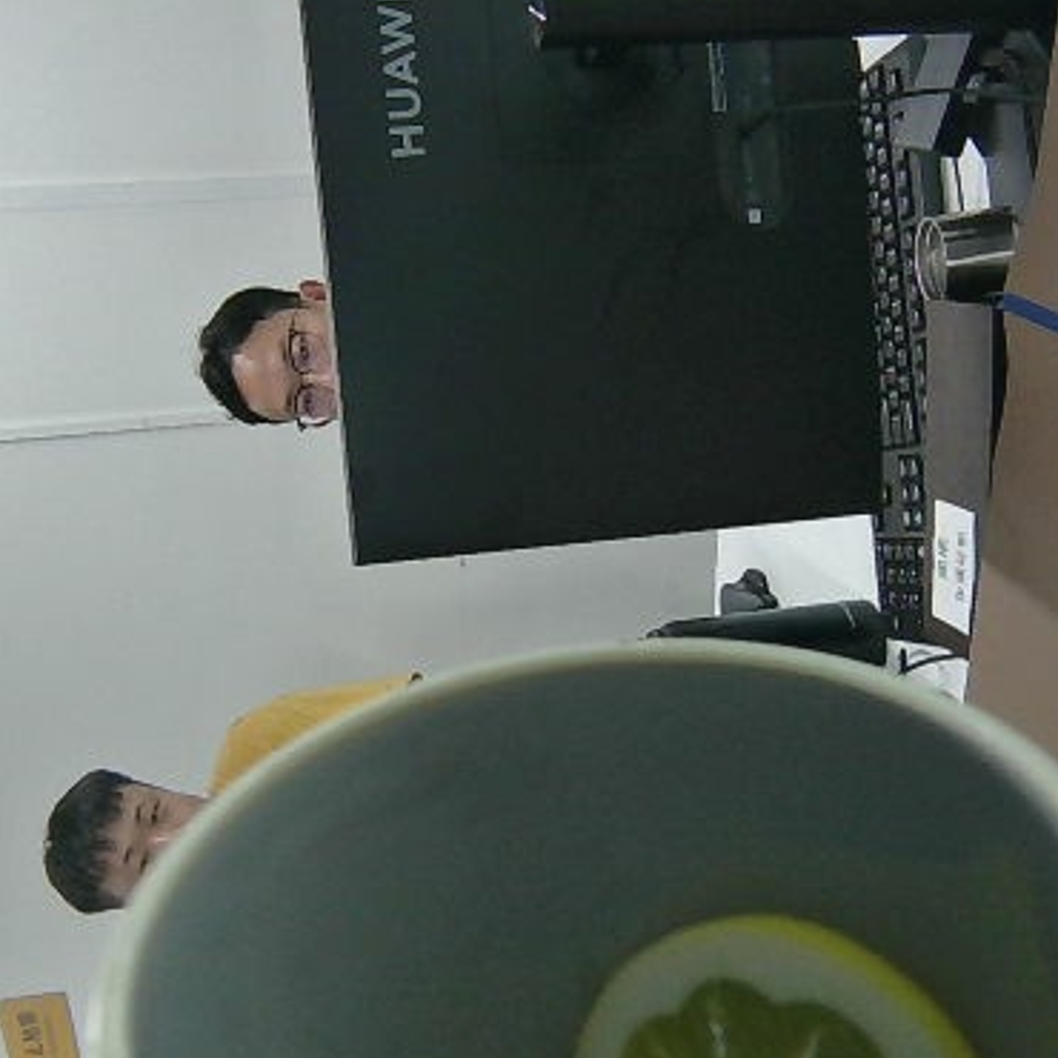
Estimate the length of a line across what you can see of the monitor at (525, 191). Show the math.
Real size ≈ 31.4 cm
Edge pixels: (320, 211), (858, 159)
Size in pixels = √((858 - 320)² + (211 - 159)²) = 541 px
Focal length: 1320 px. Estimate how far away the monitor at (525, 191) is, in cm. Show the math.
Depth = focal length · real size / size in pixels = 1320 · 31.4 / 541 = 76.6 cm
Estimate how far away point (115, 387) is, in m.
2.440
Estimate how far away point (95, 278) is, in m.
2.377
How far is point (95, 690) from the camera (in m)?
2.594
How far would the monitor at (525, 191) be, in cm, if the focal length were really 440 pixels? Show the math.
Depth = focal length · real size / size in pixels = 440 · 31.4 / 541 = 25.5 cm
